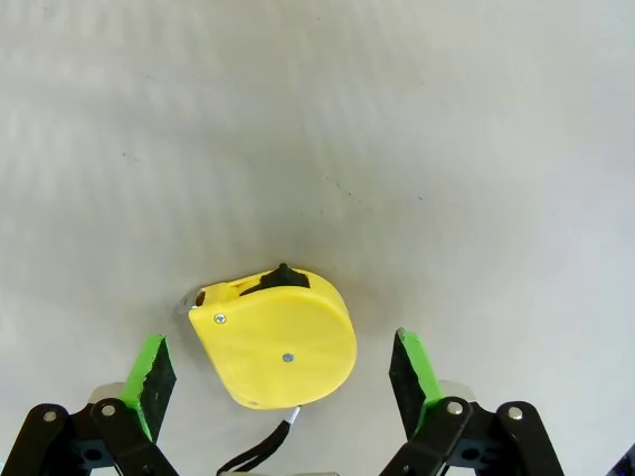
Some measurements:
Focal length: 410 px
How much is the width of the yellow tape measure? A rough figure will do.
about 0.06m
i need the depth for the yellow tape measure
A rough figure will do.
about 0.15m
